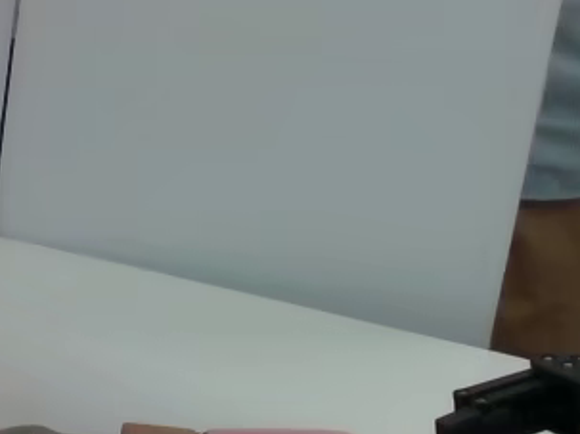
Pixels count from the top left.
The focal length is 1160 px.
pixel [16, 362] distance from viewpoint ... 611 mm
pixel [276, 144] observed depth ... 893 mm
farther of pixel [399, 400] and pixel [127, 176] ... pixel [127, 176]
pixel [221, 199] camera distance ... 909 mm
